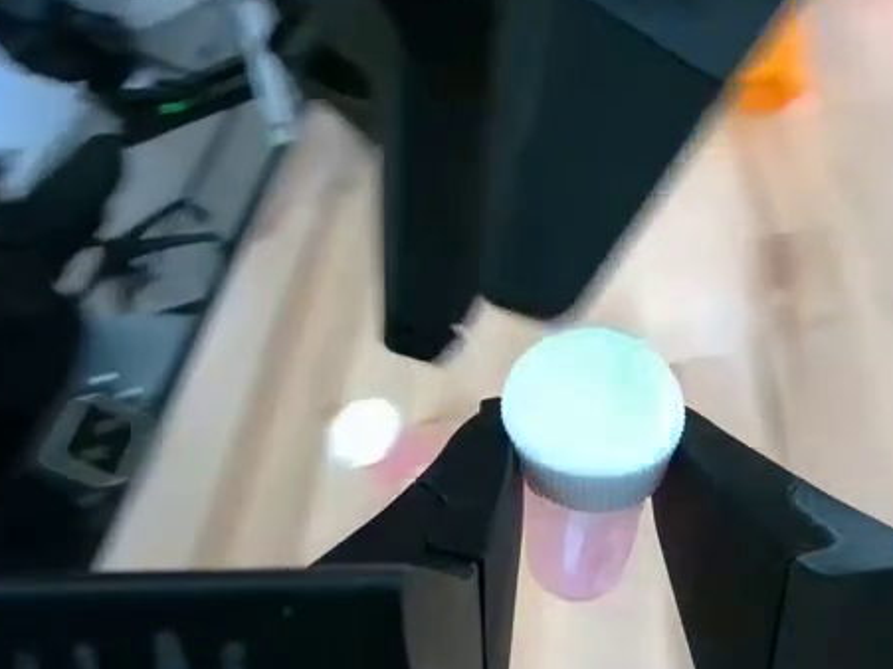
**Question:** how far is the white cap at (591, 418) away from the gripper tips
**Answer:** 2.2 cm

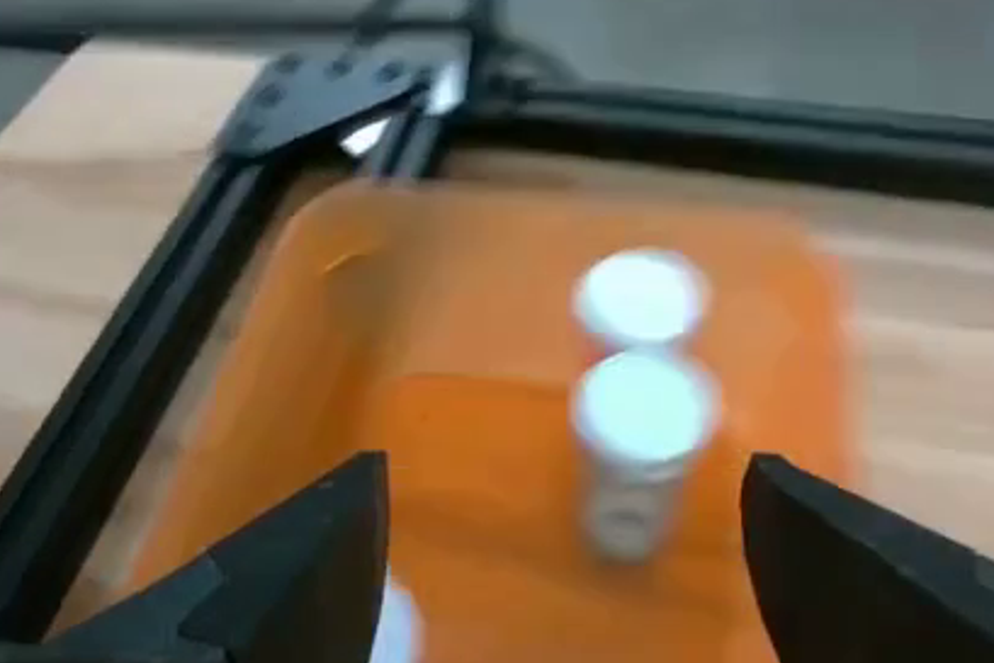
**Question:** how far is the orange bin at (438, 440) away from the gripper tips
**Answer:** 12.0 cm

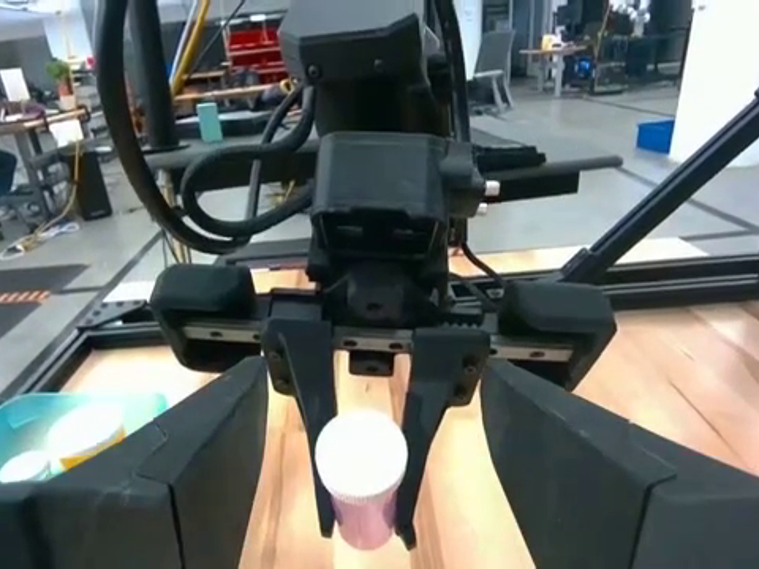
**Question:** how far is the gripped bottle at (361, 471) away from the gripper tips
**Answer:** 4.5 cm

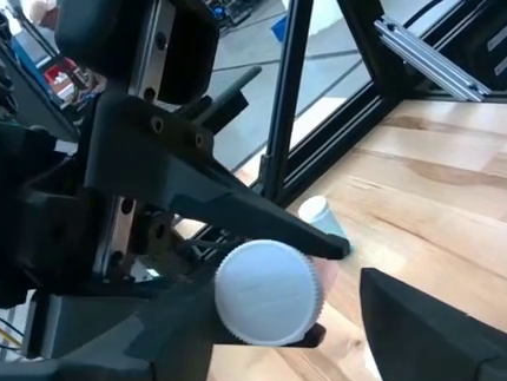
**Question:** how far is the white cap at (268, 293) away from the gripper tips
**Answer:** 2.1 cm

